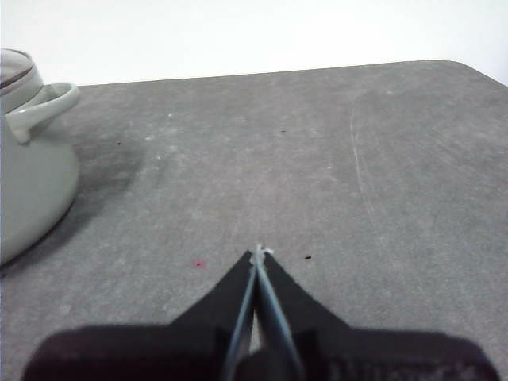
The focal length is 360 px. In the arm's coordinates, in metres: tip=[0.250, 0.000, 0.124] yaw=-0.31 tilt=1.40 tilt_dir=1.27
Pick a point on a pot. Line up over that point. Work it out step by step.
Pot: pixel (40, 160)
Where the gripper would land: below the image
Error right in the image ≈ -0.182 m
Error up in the image ≈ 0.163 m
Image right, in the arm's axes = (cos(yaw), sin(yaw)) = (cos(-0.31), sin(-0.31)) = (0.952, -0.305)
Image up, in the arm's axes = (-sin(yaw), cos(yaw)) = (0.305, 0.952)
Move = error right × image right + error up × image up = -0.182 × (0.952, -0.305) + 0.163 × (0.305, 0.952) = (-0.124, 0.211) m
New position = tip + move = (0.250, 0.000) + (-0.124, 0.211) = (0.126, 0.211) m
Distance to move = √((-0.124)² + 0.211²) = 0.245 m
Lined up before moving (within 0.02 m)? 0.245 ≥ 0.02, so no
